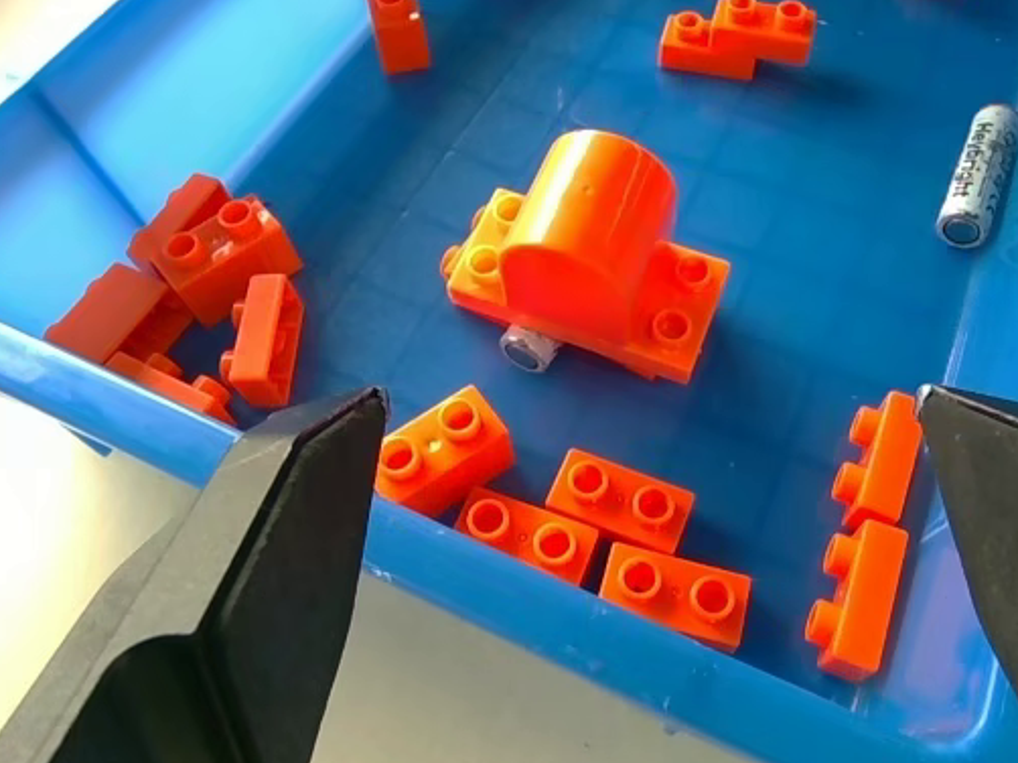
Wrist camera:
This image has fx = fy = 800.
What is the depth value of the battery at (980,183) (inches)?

7.5 inches

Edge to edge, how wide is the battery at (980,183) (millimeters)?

13 millimeters

